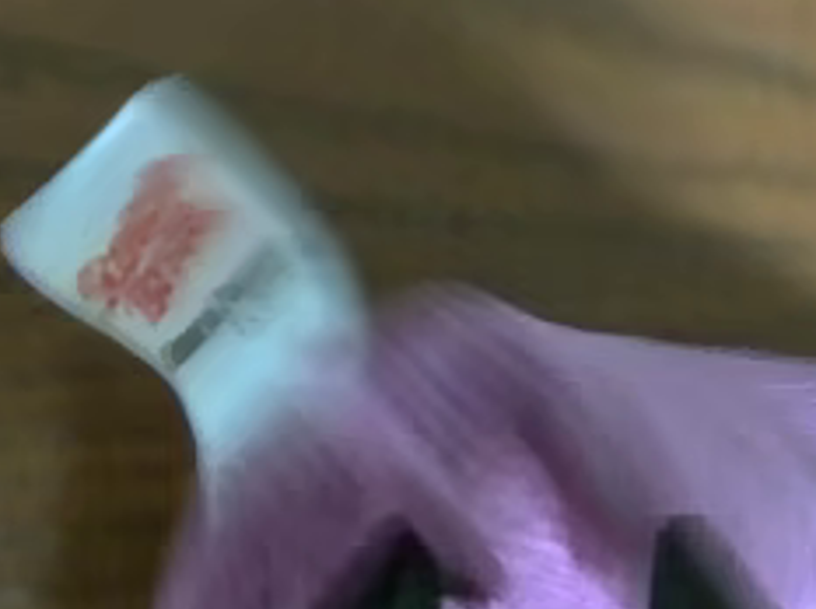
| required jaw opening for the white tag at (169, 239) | 39 mm. |
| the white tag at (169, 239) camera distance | 140 mm. |
